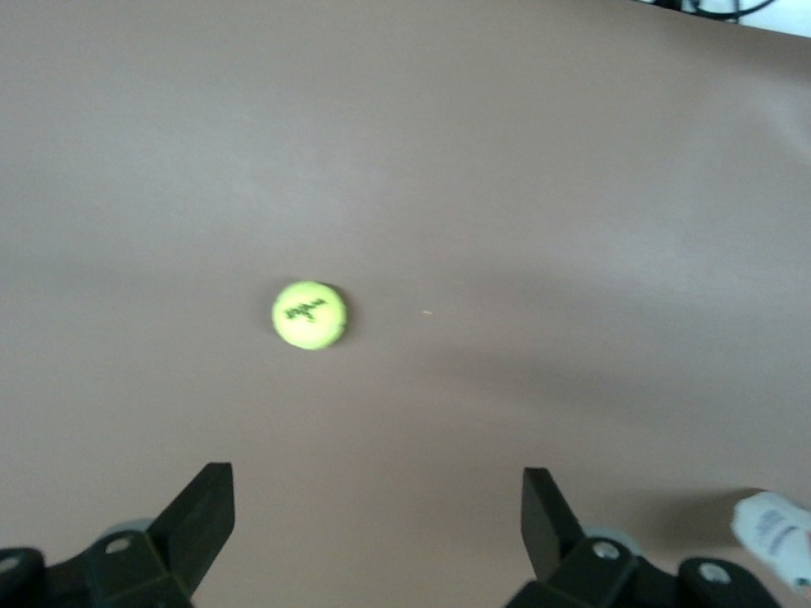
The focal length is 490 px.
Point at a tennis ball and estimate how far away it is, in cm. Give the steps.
Location: (308, 316)
Edges: (273, 303), (343, 326)
Span in pixels = √((343 − 273)² + (326 − 303)²) = 74 px
Physical span ≈ 7.3 cm
Distance from the camera = focal length × physical span / span in pixels = 490 × 7.3 / 74 = 48.3 cm
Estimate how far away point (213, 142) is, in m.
0.512
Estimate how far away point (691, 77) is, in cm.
50.5
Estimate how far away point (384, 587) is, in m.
0.587
